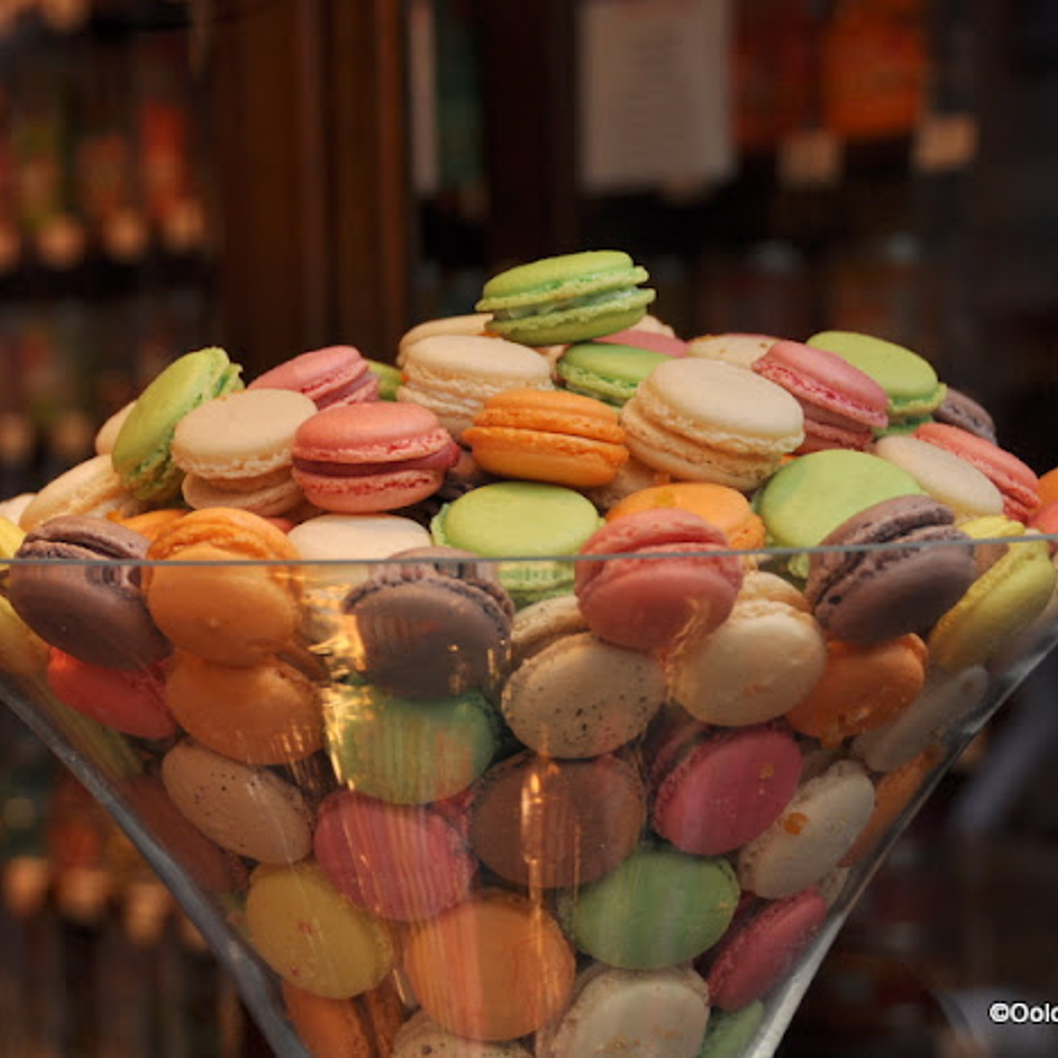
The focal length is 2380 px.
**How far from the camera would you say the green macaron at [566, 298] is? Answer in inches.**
roughly 27.2 in

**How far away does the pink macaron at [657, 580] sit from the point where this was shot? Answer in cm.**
roughly 54.6 cm

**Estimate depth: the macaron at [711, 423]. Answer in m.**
roughly 0.625 m

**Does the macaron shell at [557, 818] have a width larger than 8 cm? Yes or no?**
no

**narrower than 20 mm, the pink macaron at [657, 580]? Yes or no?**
no

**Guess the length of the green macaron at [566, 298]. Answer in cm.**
roughly 5.2 cm

